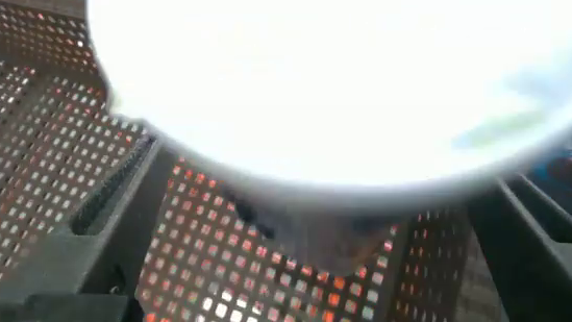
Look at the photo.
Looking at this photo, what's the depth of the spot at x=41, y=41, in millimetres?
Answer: 306 mm.
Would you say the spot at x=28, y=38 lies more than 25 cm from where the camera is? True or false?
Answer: True.
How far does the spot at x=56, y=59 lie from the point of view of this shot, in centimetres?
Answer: 32.1 cm.
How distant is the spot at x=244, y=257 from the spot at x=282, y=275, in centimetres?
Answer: 3.2 cm.
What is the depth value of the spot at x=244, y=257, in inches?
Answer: 10.1 in.
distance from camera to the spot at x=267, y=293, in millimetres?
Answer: 245 mm.
